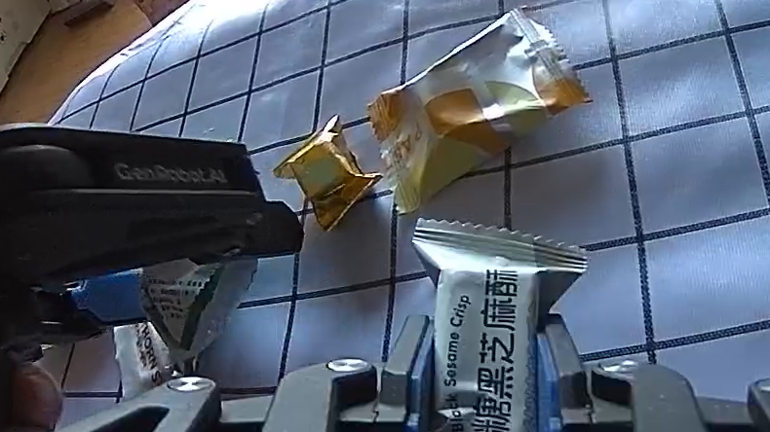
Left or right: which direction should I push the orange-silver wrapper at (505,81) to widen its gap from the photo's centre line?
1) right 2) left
1)
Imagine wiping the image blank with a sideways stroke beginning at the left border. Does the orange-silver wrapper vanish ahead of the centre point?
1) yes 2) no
2)
